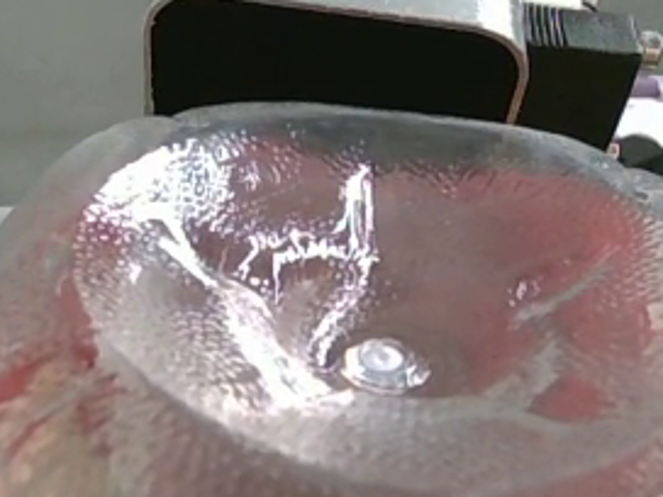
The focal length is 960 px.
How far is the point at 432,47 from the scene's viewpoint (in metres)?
0.10

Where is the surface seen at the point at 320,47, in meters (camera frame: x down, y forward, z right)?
(-0.022, 0.102, -0.001)

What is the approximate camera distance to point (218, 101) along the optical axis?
0.11m

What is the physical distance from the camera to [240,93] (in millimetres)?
108

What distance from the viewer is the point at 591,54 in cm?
10.9

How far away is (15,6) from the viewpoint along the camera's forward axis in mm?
661

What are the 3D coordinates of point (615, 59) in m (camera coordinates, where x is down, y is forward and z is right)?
(-0.022, 0.111, 0.033)

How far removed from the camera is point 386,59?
102 mm

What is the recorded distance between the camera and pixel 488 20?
0.327 feet

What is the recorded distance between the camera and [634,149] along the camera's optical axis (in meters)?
0.29

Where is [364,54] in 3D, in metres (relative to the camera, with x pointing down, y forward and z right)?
(-0.021, 0.102, 0.004)

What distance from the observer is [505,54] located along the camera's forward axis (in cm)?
10.1
